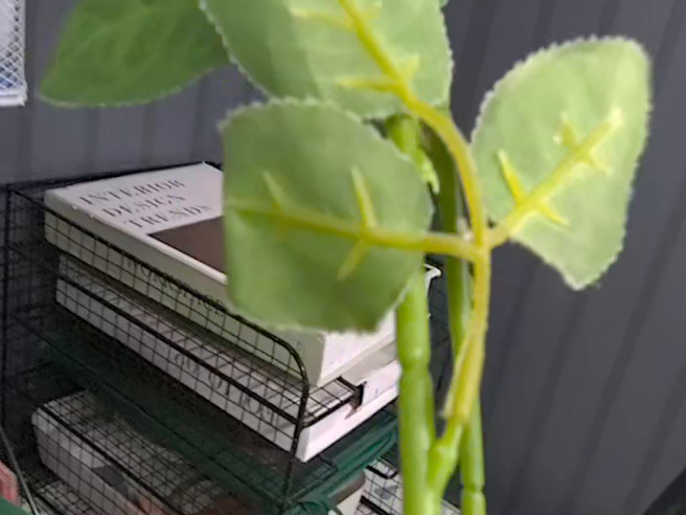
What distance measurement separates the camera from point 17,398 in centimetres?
63.5

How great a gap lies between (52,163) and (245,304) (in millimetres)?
548

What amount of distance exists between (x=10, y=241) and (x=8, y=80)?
0.658ft

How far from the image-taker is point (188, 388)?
1.826 ft

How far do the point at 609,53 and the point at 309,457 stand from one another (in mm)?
437

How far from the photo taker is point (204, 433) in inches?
21.50

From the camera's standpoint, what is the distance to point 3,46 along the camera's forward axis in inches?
15.90

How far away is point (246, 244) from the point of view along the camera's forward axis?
0.289 ft

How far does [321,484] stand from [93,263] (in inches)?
9.26

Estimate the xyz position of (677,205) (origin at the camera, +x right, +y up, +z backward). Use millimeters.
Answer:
(274, 39, -550)

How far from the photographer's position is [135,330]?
56.8 centimetres

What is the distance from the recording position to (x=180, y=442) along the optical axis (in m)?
0.558

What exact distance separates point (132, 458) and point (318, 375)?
0.227m

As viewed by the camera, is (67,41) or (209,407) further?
(209,407)

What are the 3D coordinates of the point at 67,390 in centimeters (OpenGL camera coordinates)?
(-24.5, -11.5, -66.2)

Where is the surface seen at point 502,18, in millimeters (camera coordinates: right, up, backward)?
(144, 197, -624)

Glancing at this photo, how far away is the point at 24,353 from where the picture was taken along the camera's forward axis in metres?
0.623

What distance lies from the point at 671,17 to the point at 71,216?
0.484 meters

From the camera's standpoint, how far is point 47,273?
611 mm
